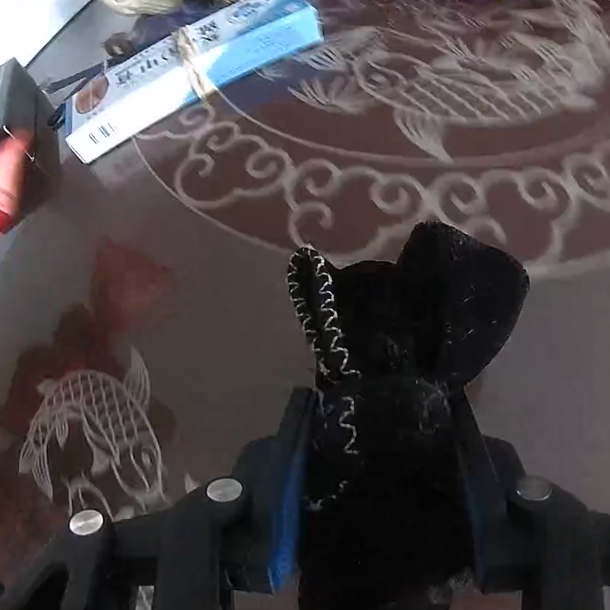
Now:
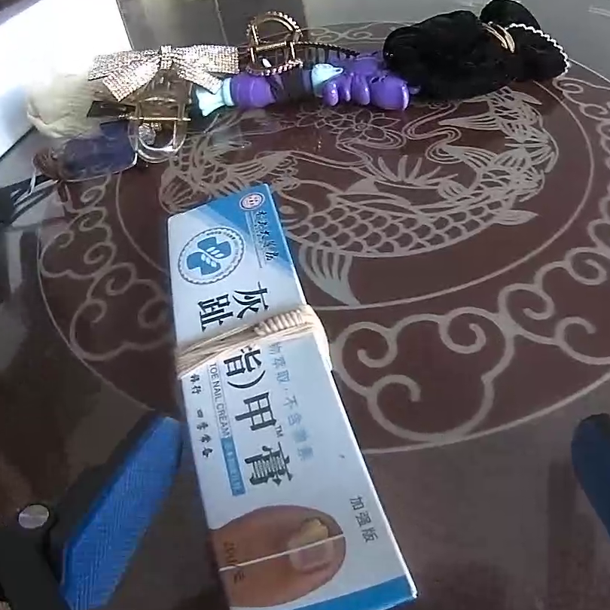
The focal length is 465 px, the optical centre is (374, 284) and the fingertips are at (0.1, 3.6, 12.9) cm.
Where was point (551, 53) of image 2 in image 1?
out of view
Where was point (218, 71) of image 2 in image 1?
out of view
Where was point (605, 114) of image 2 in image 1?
out of view
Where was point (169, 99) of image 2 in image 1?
out of view
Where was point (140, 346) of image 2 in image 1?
[252, 192]
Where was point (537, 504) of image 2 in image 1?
[592, 332]
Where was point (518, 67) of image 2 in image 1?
out of view
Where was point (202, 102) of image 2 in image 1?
out of view
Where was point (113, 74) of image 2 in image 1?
out of view
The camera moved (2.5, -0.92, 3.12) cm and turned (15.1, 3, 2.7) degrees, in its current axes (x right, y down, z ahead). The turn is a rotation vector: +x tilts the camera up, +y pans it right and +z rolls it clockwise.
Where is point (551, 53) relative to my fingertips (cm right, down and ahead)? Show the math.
Same point in image 1: out of view, so can't triangulate
Depth ≈ 23.4 cm
Right of the camera ≈ 10.4 cm
Down from the camera ≈ -13.6 cm
Offset = (right, down, depth) - fingertips = (10.4, -13.6, 23.4) - (0.1, 3.6, 12.9) = (10.3, -17.2, 10.5) cm
Would closing now pinch that exact spot? no
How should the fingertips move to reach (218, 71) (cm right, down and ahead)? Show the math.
Same point in image 1: out of view, so can't triangulate
Depth ≈ 23.1 cm
Right of the camera ≈ -8.8 cm
Down from the camera ≈ -11.9 cm
Offset = (right, down, depth) - fingertips = (-8.8, -11.9, 23.1) - (0.1, 3.6, 12.9) = (-8.9, -15.5, 10.2) cm
Would closing now pinch that exact spot? no
